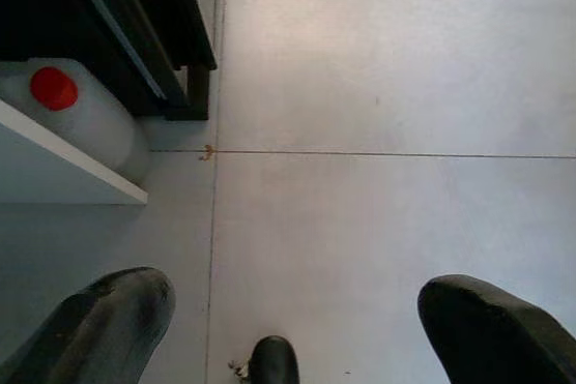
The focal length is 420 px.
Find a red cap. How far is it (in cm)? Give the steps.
Pixel: (58, 93)
Opposite edges: (40, 103), (67, 75)
Span in pixels = sqrt((67 - 40)^2 + (103 - 75)^2) = 39 px
True span: about 4.1 cm
Distance from the camera = focal length * true span / span in pixels = 420 * 4.1 / 39 = 44.2 cm
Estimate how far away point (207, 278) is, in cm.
65.6
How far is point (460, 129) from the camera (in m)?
0.66
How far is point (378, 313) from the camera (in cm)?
63.9
